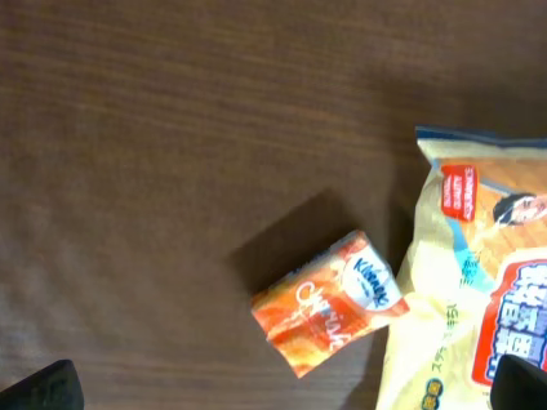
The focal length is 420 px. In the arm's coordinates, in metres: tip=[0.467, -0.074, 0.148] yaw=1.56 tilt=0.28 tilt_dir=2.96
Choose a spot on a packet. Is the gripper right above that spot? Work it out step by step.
Packet: pixel (511, 272)
Spot straight below the gripper: (275, 242)
Error right in the picture ≈ 0.125 m
Error up in the picture ≈ -0.010 m
Picture right, in the arm's axes = (cos(yaw), sin(yaw)) = (cos(1.56), sin(1.56)) = (0.011, 1.000)
Picture up, in the arm's axes = (-sin(yaw), cos(yaw)) = (-1.000, 0.011)
Move = error right × picture right + error up × picture up = 0.125 × (0.011, 1.000) + (-0.010) × (-1.000, 0.011) = (0.011, 0.125) m
Target = tip + move = (0.467, -0.074) + (0.011, 0.125) = (0.478, 0.051) m
Distance to move = √(0.011² + 0.125²) = 0.125 m
Lined up (within 0.02 m)? 0.125 ≥ 0.02, so no
